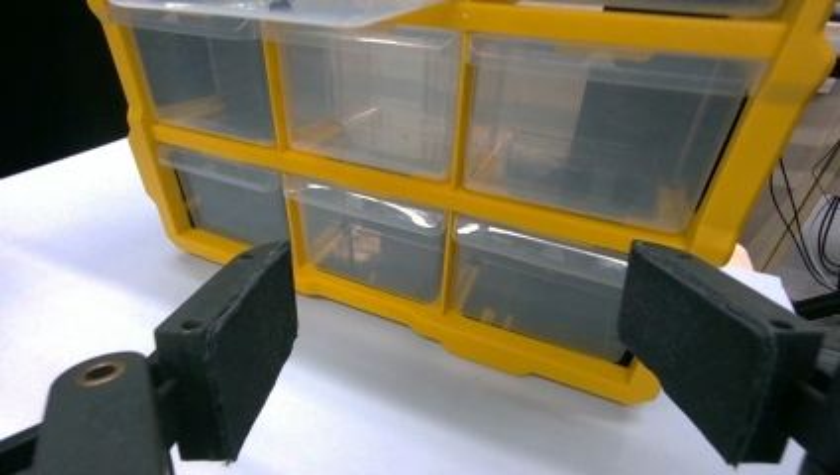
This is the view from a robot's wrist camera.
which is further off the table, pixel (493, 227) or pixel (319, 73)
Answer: pixel (319, 73)
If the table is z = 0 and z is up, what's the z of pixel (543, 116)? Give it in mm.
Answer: 165
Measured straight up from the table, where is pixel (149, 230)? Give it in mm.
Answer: 0
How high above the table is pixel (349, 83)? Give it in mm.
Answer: 167
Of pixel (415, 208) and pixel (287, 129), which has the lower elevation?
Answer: pixel (415, 208)
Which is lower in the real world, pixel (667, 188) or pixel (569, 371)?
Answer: pixel (569, 371)
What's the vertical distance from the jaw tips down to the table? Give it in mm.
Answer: 163
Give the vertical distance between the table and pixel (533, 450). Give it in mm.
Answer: 0
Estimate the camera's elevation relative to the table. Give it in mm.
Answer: 230
